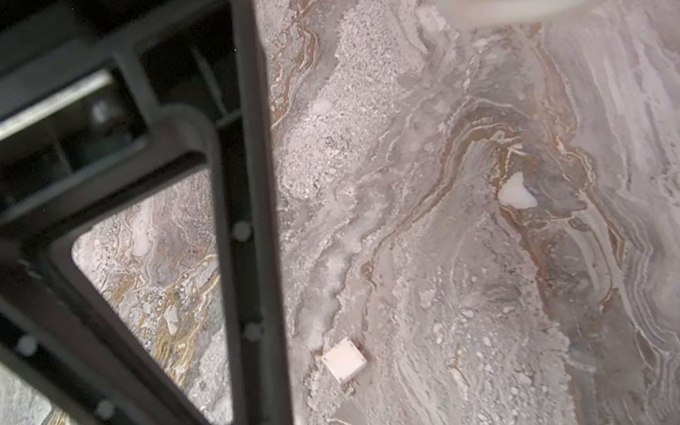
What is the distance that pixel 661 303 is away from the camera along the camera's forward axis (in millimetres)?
290

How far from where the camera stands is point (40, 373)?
72 mm

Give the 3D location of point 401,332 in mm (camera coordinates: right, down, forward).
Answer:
(30, 59, 288)

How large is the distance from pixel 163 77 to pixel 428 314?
24.1 cm

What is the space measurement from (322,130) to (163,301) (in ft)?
0.461

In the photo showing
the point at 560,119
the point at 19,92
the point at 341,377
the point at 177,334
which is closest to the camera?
the point at 19,92

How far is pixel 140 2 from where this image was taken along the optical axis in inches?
2.56

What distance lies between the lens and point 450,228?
0.312 metres

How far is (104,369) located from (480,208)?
0.264 meters

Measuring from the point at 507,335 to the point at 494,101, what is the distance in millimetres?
133

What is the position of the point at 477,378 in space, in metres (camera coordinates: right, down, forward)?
(0.065, 0.077, 0.277)

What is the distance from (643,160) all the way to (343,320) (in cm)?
17.9

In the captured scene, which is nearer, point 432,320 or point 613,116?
point 432,320

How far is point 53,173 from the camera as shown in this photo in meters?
0.073

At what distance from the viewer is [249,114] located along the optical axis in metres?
0.072

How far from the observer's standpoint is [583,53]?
35.5 cm

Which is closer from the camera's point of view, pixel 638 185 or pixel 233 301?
pixel 233 301

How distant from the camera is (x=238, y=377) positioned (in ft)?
0.268

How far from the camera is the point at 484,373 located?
0.912 feet

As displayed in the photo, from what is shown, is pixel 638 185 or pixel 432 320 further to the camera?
pixel 638 185

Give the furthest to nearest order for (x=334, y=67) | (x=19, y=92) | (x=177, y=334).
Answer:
(x=334, y=67), (x=177, y=334), (x=19, y=92)

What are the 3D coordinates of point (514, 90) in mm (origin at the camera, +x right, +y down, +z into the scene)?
(100, -67, 347)

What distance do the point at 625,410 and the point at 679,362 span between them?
0.034m
